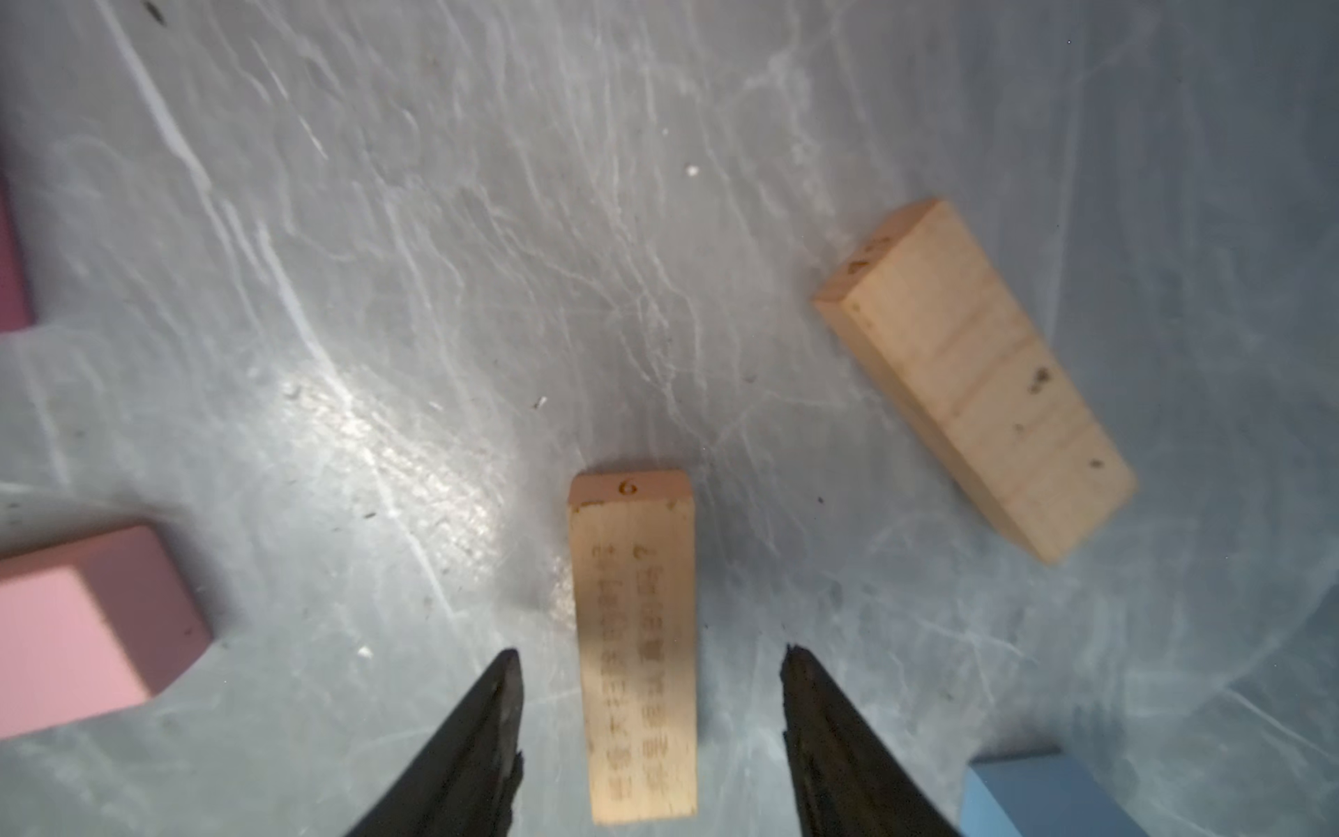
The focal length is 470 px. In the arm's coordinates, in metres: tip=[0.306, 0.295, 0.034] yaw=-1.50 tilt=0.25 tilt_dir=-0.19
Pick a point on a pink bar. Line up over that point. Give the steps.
Pink bar: at (104, 632)
Spot straight below the gripper: (647, 659)
Error right in the image ≈ -0.101 m
Error up in the image ≈ 0.012 m
Image right, in the arm's axes = (cos(yaw), sin(yaw)) = (cos(-1.50), sin(-1.50)) = (0.071, -0.997)
Image up, in the arm's axes = (-sin(yaw), cos(yaw)) = (0.997, 0.071)
Move = error right × image right + error up × image up = -0.101 × (0.071, -0.997) + 0.012 × (0.997, 0.071) = (0.005, 0.102) m
Goal = tip + move = (0.306, 0.295) + (0.005, 0.102) = (0.311, 0.397) m
Length of the move = √(0.005² + 0.102²) = 0.102 m
Lined up before moving (within 0.02 m)? 0.102 ≥ 0.02, so no
